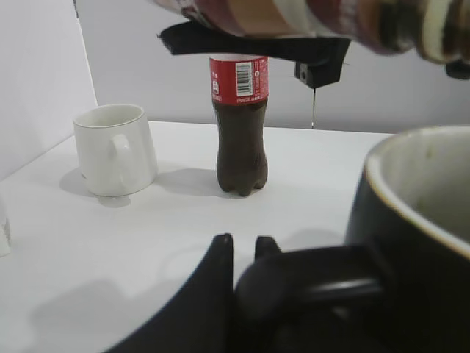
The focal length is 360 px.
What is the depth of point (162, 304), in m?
0.29
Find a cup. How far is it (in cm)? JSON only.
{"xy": [418, 243], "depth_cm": 6.5}
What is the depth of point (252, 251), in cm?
34.1
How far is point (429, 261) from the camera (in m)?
0.06
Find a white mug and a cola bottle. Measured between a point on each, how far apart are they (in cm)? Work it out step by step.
White mug: at (114, 151), depth ≈ 40.2 cm
Cola bottle: at (240, 125), depth ≈ 39.1 cm
Difference in the image plane ≈ 14.3 cm
Depth difference = 40.2 - 39.1 = 1.1 cm
Distance = sqrt(difference in the image plane^2 + depth difference^2) = sqrt(14.3^2 + 1.1^2) = 14.3 cm
